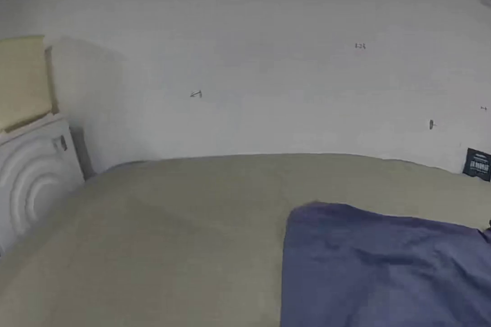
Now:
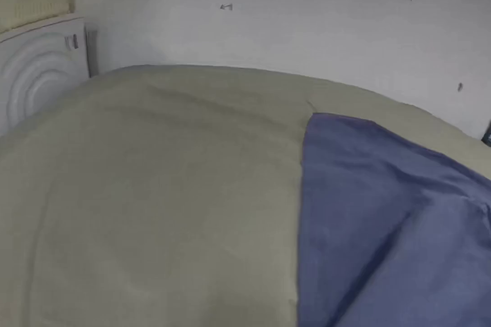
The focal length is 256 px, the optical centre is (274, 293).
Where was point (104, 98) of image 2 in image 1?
[99, 214]
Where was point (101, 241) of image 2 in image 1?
out of view
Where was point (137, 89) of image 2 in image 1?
[128, 202]
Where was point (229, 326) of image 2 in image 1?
out of view
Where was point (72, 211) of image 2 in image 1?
out of view
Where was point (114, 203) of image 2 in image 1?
out of view
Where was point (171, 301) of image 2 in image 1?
out of view
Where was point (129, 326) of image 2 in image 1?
out of view
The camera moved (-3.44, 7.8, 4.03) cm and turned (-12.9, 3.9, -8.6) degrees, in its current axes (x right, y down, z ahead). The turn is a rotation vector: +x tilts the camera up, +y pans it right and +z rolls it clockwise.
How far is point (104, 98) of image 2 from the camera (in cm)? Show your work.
Same point in image 1: (99, 214)
Lens distortion: too large to triangulate
Depth by eye ≈ 38.4 cm
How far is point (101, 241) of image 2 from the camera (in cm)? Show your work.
Same point in image 1: out of view, so can't triangulate
Depth by eye ≈ 16.9 cm
